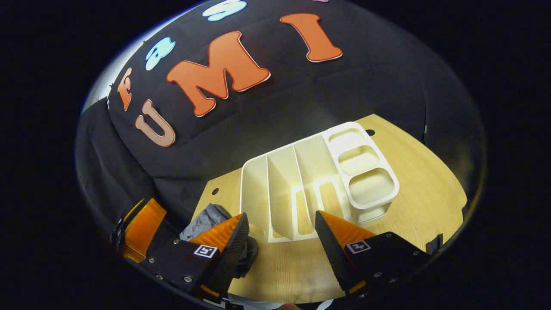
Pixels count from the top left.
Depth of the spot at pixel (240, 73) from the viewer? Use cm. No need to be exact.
39 cm.
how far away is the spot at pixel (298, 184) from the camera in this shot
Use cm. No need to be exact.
46 cm.
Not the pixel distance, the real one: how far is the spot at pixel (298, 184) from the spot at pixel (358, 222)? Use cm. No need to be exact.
26 cm.
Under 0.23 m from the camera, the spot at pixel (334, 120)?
No.
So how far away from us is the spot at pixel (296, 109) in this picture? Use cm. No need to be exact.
51 cm.
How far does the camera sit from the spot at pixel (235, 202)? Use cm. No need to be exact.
56 cm.
